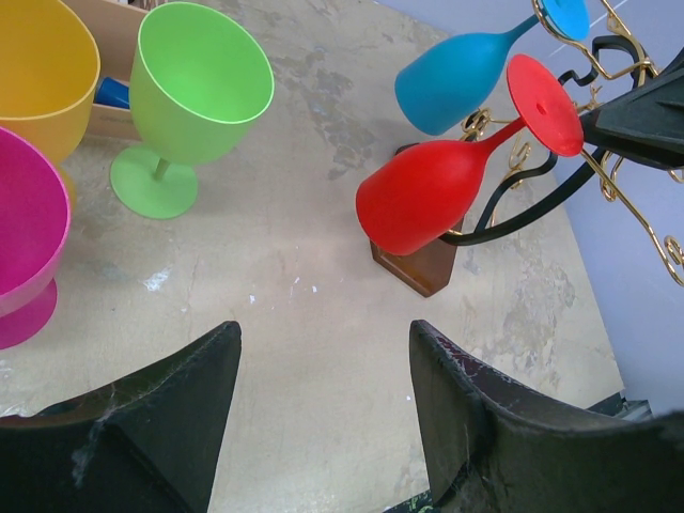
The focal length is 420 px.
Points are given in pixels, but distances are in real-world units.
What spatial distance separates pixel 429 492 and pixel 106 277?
15.24 inches

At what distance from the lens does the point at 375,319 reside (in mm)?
477

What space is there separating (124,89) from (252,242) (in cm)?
17.4

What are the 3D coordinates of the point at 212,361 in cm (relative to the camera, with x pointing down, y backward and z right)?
(2.8, -11.4, -3.7)

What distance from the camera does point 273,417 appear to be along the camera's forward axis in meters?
0.38

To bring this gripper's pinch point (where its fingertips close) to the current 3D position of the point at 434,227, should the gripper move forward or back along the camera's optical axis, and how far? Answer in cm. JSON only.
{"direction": "forward", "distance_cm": 19.0}

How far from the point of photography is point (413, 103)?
1.425 ft

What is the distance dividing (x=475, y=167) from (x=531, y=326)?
42.4 centimetres

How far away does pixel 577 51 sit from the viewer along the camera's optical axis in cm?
86.2

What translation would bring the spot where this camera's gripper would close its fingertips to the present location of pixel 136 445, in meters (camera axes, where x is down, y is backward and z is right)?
(0.008, 0.075, -0.029)

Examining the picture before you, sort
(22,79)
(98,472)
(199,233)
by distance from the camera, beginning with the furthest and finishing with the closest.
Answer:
(199,233) → (22,79) → (98,472)

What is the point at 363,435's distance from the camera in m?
0.42

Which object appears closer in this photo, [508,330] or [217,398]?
[217,398]

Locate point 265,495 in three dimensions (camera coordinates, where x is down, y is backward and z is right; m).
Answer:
(0.201, -0.352, -0.070)

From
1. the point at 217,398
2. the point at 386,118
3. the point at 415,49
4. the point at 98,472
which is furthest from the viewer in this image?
the point at 415,49

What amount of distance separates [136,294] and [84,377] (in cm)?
7.2

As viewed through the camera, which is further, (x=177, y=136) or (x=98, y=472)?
(x=177, y=136)

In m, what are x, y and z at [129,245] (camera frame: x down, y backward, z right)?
(-0.013, -0.349, -0.184)

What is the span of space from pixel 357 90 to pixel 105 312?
429 millimetres

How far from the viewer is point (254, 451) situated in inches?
14.08

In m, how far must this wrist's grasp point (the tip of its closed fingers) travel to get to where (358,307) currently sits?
0.32

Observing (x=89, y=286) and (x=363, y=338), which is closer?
(x=89, y=286)

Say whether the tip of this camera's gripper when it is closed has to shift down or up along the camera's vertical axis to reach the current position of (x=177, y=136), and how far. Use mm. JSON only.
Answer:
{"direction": "up", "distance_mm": 101}

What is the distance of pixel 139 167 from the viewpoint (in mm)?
369

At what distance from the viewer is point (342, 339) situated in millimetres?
443

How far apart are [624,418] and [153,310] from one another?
0.80 m

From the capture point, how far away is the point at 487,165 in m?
0.71
